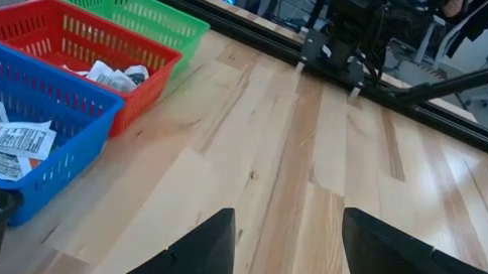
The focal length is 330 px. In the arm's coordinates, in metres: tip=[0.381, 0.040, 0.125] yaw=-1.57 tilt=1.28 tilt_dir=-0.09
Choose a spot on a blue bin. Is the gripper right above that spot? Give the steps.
Blue bin: pixel (42, 94)
Where the gripper would land: below the picture
Error right in the picture ~ -0.173 m
Error up in the picture ~ 0.170 m
Picture right, in the arm's axes = (cos(yaw), sin(yaw)) = (cos(-1.57), sin(-1.57)) = (0.001, -1.000)
Picture up, in the arm's axes = (-sin(yaw), cos(yaw)) = (1.000, 0.001)
Move = error right * picture right + error up * picture up = -0.173 * (0.001, -1.000) + 0.170 * (1.000, 0.001) = (0.170, 0.173) m
Goal = tip + move = (0.381, 0.040) + (0.170, 0.173) = (0.551, 0.213) m
Length of the move = sqrt(0.170**2 + 0.173**2) = 0.243 m
Lined up (within 0.02 m)? 0.243 >= 0.02, so no
